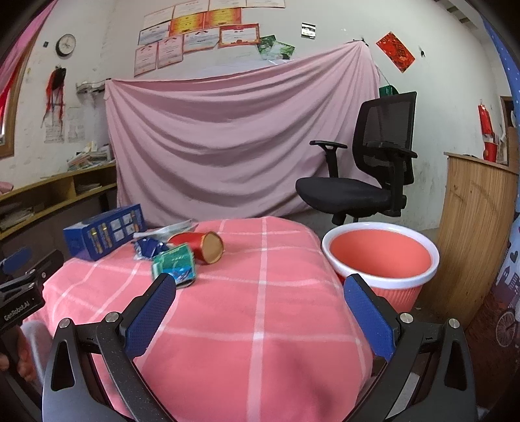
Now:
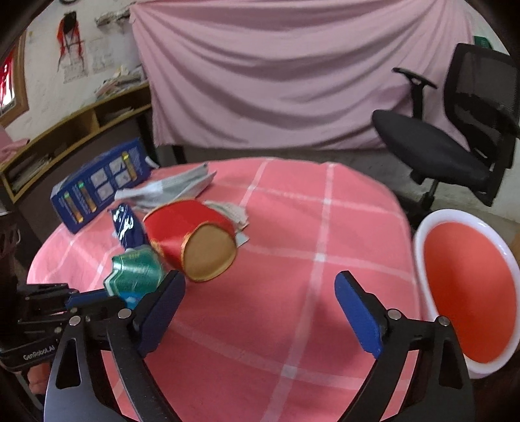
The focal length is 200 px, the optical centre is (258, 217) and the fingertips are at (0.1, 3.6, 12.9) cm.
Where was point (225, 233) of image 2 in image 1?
[218, 238]
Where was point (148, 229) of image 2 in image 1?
[174, 242]
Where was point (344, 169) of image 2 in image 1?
[274, 218]
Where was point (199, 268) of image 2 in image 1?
[208, 255]
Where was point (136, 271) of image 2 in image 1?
[174, 259]
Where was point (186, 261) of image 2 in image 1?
[203, 249]
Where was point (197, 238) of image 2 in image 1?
[206, 239]
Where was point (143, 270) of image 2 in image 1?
[180, 257]
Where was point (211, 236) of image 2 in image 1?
[212, 239]
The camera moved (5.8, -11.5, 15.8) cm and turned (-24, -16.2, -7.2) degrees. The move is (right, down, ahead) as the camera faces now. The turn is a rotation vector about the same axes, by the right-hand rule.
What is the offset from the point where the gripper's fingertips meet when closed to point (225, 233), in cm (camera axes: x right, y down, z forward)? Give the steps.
Match in image 1: (218, 238)
Lens distortion: small
Corrected for the turn = (218, 238) rotated by (24, 16.2, 7.2) degrees = (278, 150)
Parallax in y = 150 - 233 = -83 px
Pixels from centre = 150 - 217 = -67 px
Depth = (focal length * move down - pixels from centre * move ahead) / parallax = (200 * (-11.5) - (-67) * 15.8) / (-83) = (-2300 - (-1058.6)) / (-83) = -1241.4 / (-83) = 15.0 cm
Right of the camera = (x - centre x) * depth / focal length = (225 - 258) * 15.0 / 200 = -2.5 cm
Down from the camera = (y - centre y) * depth / focal length = (233 - 217) * 15.0 / 200 = 1.2 cm
From the fingertips = (right, down, depth) - fingertips = (-2.5, 1.2, 15.0) - (0.1, 3.6, 12.9) = (-2.6, -2.4, 2.1) cm
Would the fingertips close on that exact spot? no
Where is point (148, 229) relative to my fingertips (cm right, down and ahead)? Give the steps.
Match in image 1: (174, 242)
Lens distortion: noticeable, but triangulation still works here
Corrected for the turn = (174, 242) rotated by (24, 16.2, 7.2) degrees = (236, 150)
Parallax in x = 236 - 148 = 88 px
Pixels from centre = 236 - 258 = -22 px
Depth = (focal length * move right - pixels from centre * move ahead) / parallax = (200 * 5.8 - (-22) * 15.8) / 88 = (1160 - (-347.6)) / 88 = 1507.6 / 88 = 17.1 cm
Right of the camera ~ -10.5 cm
Down from the camera ~ 1.2 cm
From the fingertips = (right, down, depth) - fingertips = (-10.5, 1.2, 17.1) - (0.1, 3.6, 12.9) = (-10.6, -2.4, 4.2) cm
Would the fingertips close on that exact spot? no
